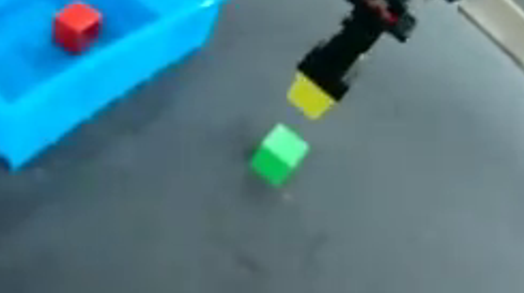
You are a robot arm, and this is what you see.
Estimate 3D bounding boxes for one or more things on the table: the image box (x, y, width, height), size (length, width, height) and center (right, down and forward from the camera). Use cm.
green cube: [250, 124, 60, 62]; [3.3, 3.2, 2.8]; [1.2, 0.9, 35.8] cm

